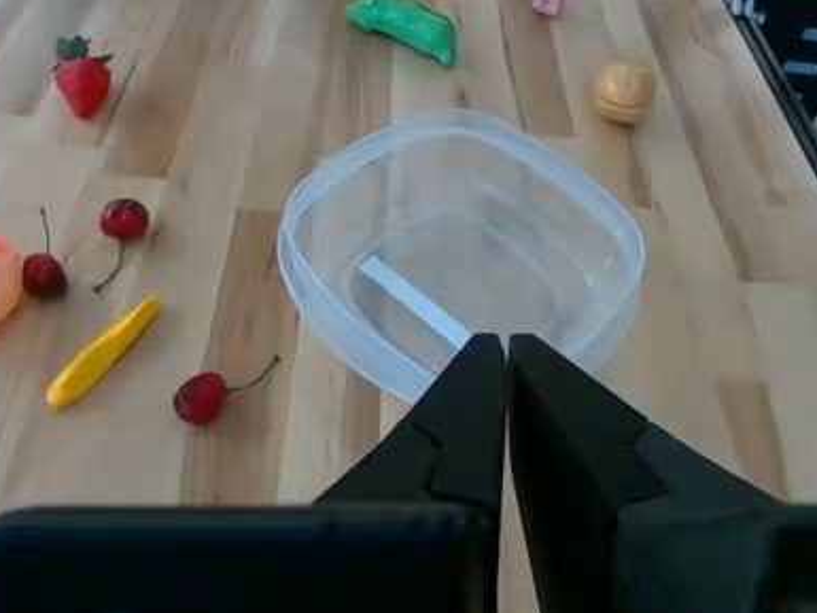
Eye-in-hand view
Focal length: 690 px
<question>If a loop walks image rows from top to bottom, which of the yellow pepper at pixel (x=88, y=370) or the strawberry at pixel (x=81, y=73) does it hit first?</question>
<answer>The strawberry.</answer>
<question>To bring the yellow pepper at pixel (x=88, y=370) within the gripper's grasp, should the gripper travel toward the camera image's right side?</question>
<answer>No.</answer>
<question>After mirroring the image top-to-bottom, which would appear higher, the strawberry at pixel (x=81, y=73) or the yellow pepper at pixel (x=88, y=370)?</question>
<answer>The yellow pepper.</answer>
